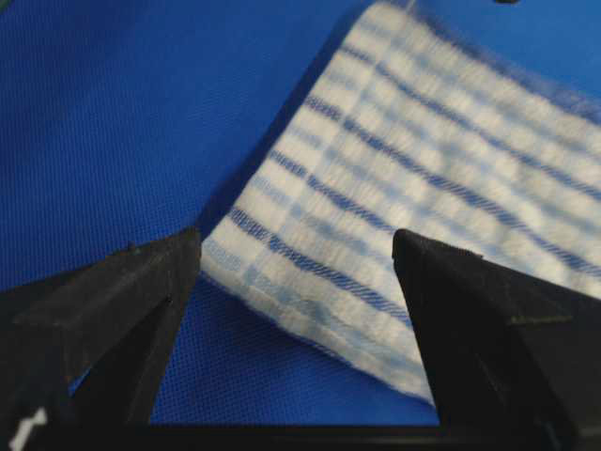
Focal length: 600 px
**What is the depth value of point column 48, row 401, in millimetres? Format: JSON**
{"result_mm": 90}

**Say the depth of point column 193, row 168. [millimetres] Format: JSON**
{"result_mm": 223}

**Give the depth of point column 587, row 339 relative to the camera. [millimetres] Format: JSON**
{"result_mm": 89}

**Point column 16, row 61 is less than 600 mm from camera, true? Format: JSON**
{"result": true}

